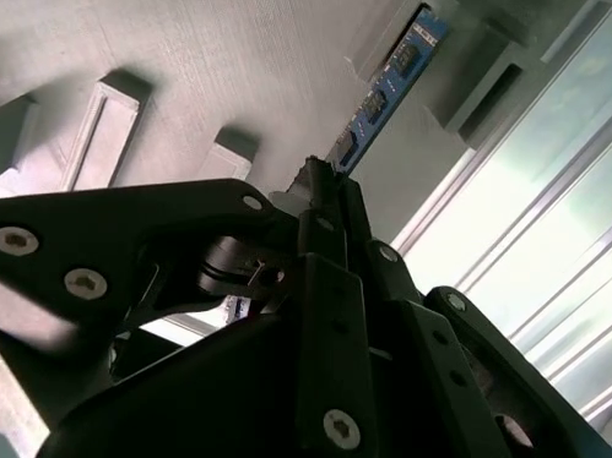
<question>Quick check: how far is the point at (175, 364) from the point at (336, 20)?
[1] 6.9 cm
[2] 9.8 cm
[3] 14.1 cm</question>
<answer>3</answer>
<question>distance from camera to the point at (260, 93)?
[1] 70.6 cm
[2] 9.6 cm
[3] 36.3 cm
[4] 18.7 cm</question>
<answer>4</answer>
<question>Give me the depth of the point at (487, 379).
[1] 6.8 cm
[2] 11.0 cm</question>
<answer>2</answer>
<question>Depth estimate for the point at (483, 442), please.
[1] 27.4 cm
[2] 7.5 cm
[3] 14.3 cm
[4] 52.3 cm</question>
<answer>2</answer>
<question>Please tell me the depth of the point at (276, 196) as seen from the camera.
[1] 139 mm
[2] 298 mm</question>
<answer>1</answer>
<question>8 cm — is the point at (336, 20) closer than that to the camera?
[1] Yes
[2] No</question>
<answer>2</answer>
